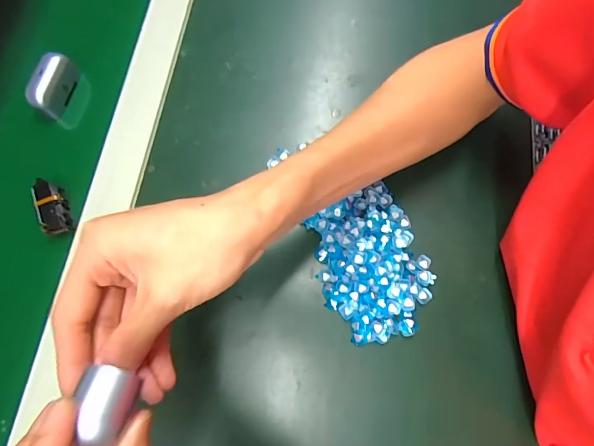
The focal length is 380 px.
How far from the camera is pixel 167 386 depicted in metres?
0.204

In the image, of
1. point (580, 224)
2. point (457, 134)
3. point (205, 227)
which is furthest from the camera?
point (457, 134)

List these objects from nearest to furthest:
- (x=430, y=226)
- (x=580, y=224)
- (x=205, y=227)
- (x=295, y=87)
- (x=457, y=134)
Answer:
1. (x=205, y=227)
2. (x=580, y=224)
3. (x=457, y=134)
4. (x=430, y=226)
5. (x=295, y=87)

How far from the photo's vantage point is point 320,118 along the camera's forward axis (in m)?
0.361

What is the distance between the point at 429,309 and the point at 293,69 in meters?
0.256

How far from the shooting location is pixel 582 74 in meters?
0.219

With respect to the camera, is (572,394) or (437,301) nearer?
(572,394)

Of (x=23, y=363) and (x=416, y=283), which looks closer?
(x=416, y=283)

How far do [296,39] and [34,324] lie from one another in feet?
1.905

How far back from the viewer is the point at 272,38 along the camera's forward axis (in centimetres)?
39.1

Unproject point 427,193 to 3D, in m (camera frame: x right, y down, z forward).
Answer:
(0.113, -0.026, 0.333)

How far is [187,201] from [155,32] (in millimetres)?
269

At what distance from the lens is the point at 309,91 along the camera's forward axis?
1.210ft

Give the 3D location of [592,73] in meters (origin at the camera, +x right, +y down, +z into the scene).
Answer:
(0.165, -0.084, 0.215)

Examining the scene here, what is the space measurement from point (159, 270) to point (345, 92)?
0.261 meters

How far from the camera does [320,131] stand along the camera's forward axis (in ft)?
1.176

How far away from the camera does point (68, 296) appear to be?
0.186 m

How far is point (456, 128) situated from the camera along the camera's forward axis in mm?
295

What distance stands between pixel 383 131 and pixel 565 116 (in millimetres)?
112

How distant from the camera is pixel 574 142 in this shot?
0.728ft

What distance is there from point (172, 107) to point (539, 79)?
0.301 meters

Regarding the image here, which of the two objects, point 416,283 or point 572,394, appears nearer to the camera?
point 572,394

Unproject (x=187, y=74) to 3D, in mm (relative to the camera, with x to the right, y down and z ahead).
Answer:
(-107, -145, 376)
